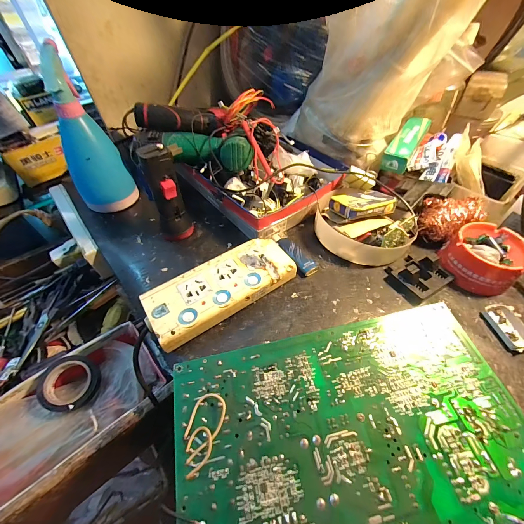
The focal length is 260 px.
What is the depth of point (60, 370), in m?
0.312
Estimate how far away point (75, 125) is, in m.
0.332
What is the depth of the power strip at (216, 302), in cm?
31.0
